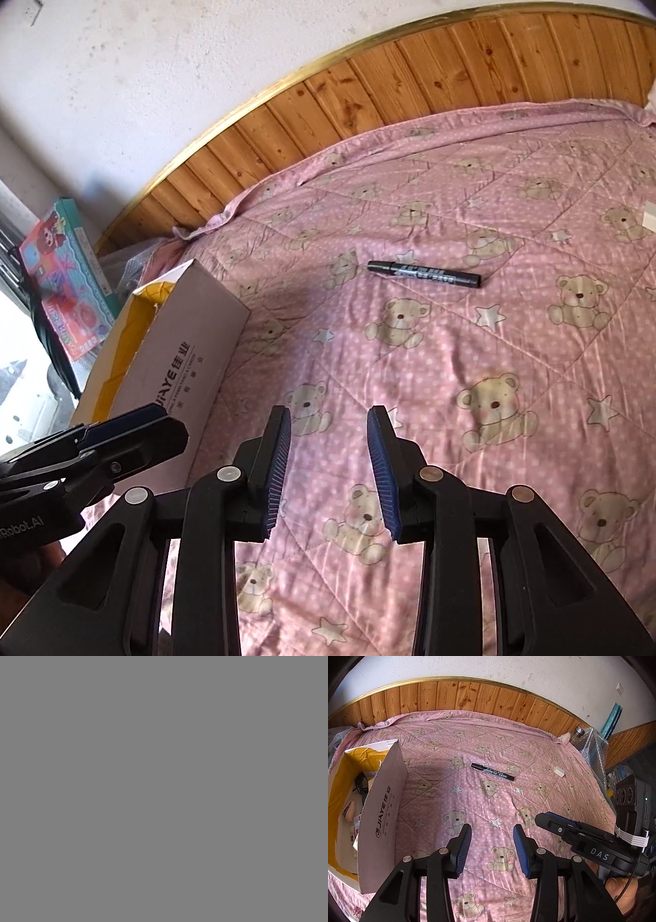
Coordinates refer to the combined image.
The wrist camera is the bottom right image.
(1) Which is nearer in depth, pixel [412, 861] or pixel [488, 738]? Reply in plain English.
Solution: Out of pixel [412, 861] and pixel [488, 738], closest to the camera is pixel [412, 861].
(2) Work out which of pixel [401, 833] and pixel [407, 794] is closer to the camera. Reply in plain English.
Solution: Of pixel [401, 833] and pixel [407, 794], the shallower in depth is pixel [401, 833].
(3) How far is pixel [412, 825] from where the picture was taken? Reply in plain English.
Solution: Pixel [412, 825] lies at roughly 23.1 cm from the camera.
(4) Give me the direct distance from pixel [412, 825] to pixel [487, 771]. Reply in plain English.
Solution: The distance separating pixel [412, 825] and pixel [487, 771] is roughly 25.0 cm.
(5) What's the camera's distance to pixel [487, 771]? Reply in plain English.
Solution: In camera coordinates, pixel [487, 771] has a depth of 36.2 cm.
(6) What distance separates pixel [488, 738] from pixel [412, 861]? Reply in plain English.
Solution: As the crow flies, pixel [488, 738] to pixel [412, 861] is 49.7 cm.
